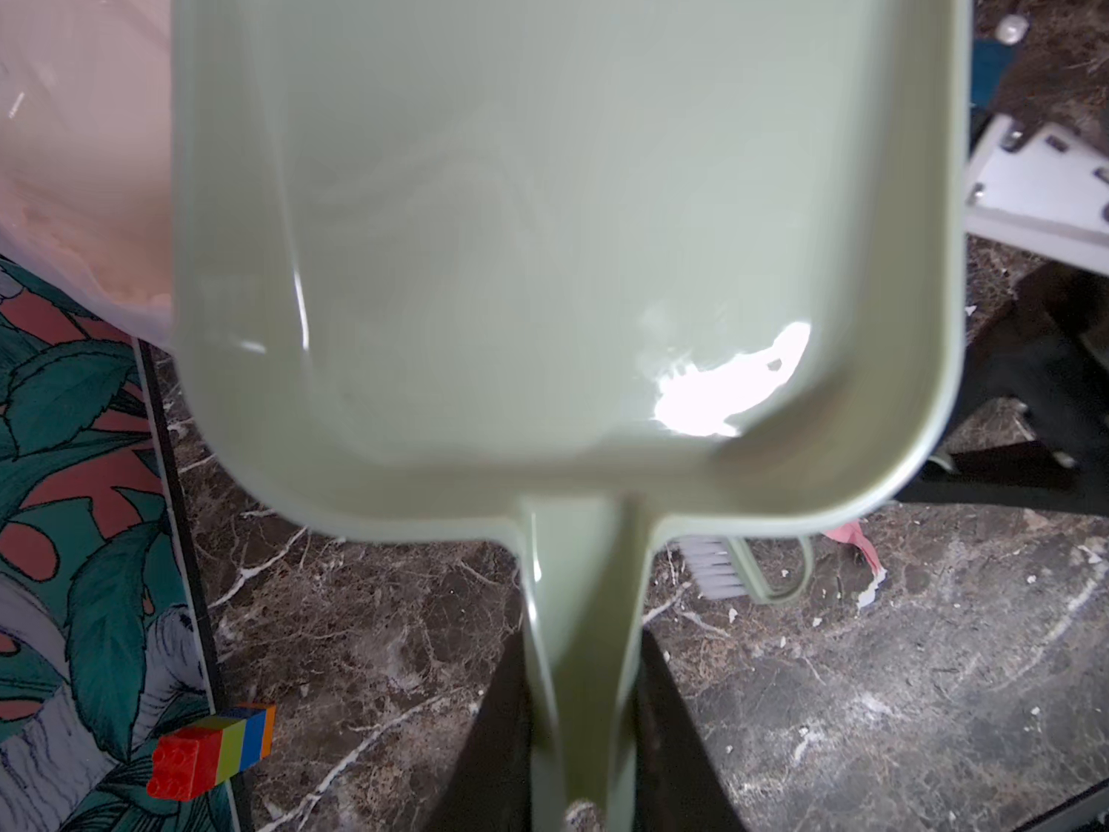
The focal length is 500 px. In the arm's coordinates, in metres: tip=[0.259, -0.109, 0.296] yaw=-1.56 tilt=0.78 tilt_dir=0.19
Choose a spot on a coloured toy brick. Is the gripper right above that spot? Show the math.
Coloured toy brick: pixel (212, 747)
Spot straight below the gripper: (578, 662)
Error right in the picture ≈ -0.296 m
Error up in the picture ≈ -0.103 m
Picture right, in the arm's axes = (cos(yaw), sin(yaw)) = (cos(-1.56), sin(-1.56)) = (0.011, -1.000)
Picture up, in the arm's axes = (-sin(yaw), cos(yaw)) = (1.000, 0.011)
Move = error right × picture right + error up × picture up = -0.296 × (0.011, -1.000) + (-0.103) × (1.000, 0.011) = (-0.106, 0.295) m
Goal = tip + move = (0.259, -0.109) + (-0.106, 0.295) = (0.153, 0.186) m
Distance to move = √((-0.106)² + 0.295²) = 0.313 m
Lined up (within 0.02 m)? 0.313 ≥ 0.02, so no
